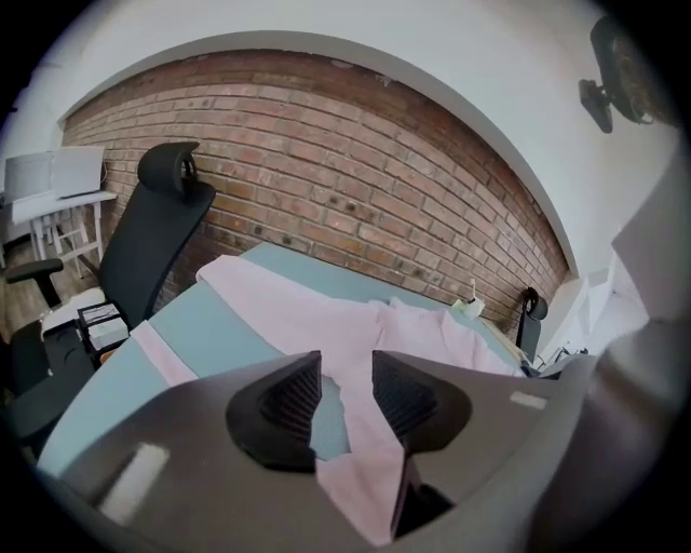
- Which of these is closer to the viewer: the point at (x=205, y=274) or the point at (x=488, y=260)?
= point at (x=205, y=274)
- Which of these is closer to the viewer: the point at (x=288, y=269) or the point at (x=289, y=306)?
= point at (x=289, y=306)
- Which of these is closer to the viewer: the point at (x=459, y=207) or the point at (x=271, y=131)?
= point at (x=271, y=131)
